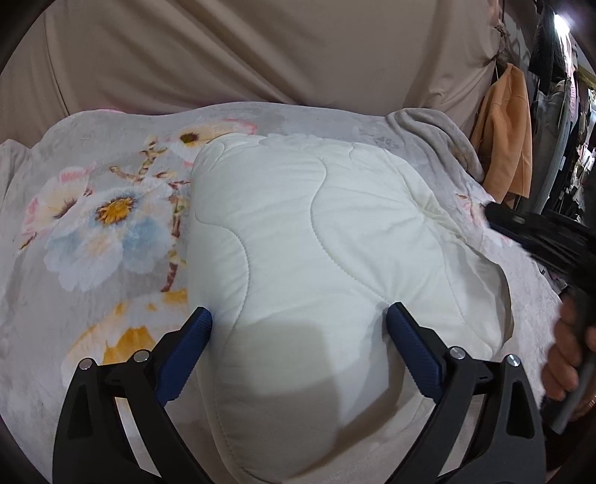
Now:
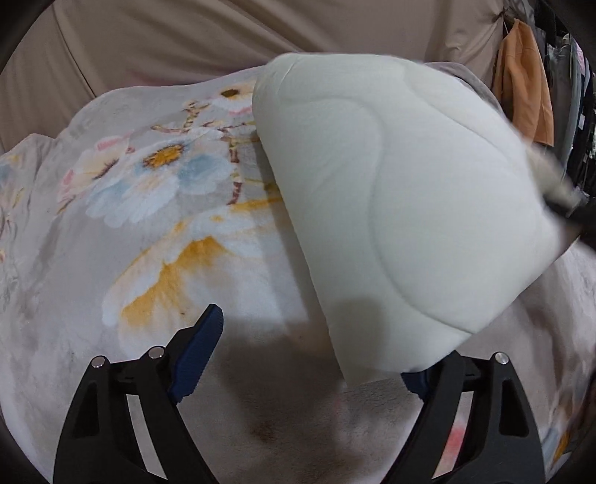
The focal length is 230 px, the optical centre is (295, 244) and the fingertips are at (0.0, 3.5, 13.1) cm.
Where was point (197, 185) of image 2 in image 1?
[138, 260]
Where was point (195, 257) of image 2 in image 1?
[131, 345]
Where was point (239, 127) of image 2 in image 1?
[188, 186]
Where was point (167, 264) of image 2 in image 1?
[109, 347]
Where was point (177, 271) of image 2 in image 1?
[117, 355]
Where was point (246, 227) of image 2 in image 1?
[174, 322]
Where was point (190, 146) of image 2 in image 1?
[140, 202]
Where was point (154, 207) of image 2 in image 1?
[99, 278]
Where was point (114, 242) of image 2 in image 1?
[66, 307]
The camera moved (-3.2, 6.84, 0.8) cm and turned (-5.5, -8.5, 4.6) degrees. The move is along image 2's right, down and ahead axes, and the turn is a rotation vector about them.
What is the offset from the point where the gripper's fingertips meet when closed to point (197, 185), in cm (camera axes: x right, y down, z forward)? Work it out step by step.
Same point in image 1: (138, 260)
Lens distortion: too large to triangulate
Depth by eye ≈ 21.3 cm
Right of the camera ≈ -10.0 cm
Down from the camera ≈ -6.0 cm
From the fingertips = (right, down, depth) - fingertips = (-10.0, -6.0, 21.3) - (0.0, 3.5, 13.1) = (-10.0, -9.5, 8.2) cm
Between the fingers? no
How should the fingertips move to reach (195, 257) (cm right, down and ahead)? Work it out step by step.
Same point in image 1: (131, 345)
Lens distortion: too large to triangulate
Depth by eye ≈ 15.5 cm
Right of the camera ≈ -7.3 cm
Down from the camera ≈ 0.9 cm
From the fingertips = (right, down, depth) - fingertips = (-7.3, 0.9, 15.5) - (0.0, 3.5, 13.1) = (-7.3, -2.6, 2.4) cm
Between the fingers? no
